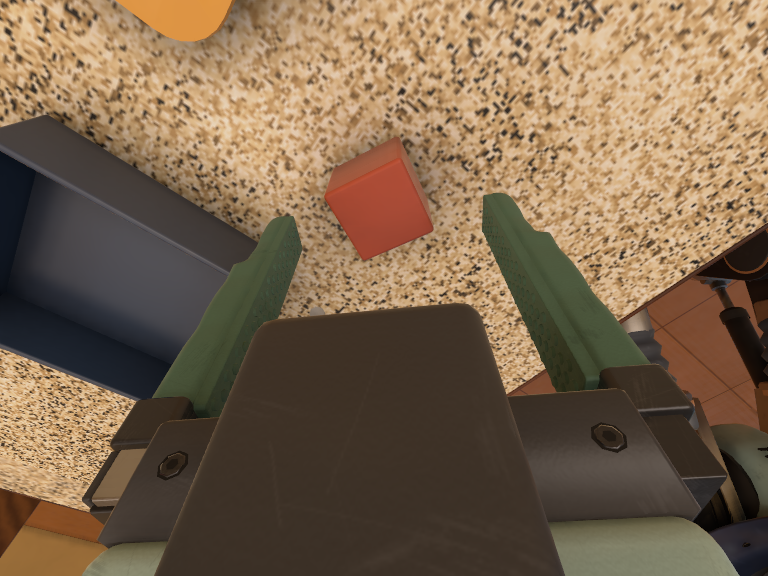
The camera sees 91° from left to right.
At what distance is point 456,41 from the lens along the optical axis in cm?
17.2

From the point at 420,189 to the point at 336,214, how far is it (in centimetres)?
4.7

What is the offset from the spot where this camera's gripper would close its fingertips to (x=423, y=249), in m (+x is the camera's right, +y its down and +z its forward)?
(0.022, 0.005, 0.069)

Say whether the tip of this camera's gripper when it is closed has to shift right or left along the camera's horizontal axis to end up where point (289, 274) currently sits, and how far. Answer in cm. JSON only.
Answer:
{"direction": "left", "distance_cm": 4.0}

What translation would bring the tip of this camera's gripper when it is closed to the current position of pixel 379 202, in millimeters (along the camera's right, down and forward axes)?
(-4, -11, 8)

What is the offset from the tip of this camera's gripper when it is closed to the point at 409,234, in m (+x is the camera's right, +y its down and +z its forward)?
(0.010, 0.003, 0.018)

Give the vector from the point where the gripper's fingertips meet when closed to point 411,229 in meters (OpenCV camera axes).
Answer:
(0.011, 0.000, 0.016)

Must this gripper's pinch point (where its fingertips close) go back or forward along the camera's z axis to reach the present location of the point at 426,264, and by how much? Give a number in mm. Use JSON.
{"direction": "forward", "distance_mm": 75}

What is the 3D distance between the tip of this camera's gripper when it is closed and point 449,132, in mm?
67

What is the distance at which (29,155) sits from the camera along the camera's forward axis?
0.166 metres

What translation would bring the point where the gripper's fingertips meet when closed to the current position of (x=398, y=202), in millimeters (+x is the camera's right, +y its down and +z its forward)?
(5, -11, 8)

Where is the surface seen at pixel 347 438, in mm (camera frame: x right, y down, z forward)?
(-3, 14, 36)

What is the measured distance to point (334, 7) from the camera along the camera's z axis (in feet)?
0.540

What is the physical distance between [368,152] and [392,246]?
5.1cm

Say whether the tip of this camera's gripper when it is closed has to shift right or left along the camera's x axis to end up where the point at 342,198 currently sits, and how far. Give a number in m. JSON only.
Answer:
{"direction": "left", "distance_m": 0.021}

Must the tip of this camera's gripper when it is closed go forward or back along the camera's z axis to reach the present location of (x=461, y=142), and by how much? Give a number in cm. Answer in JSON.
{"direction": "forward", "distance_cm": 3.1}

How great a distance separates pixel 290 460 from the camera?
3.5 centimetres

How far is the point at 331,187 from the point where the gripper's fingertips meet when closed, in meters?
0.034

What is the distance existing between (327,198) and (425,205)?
48 millimetres

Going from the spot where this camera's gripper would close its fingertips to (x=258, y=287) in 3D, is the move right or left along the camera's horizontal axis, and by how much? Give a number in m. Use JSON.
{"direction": "left", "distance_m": 0.042}
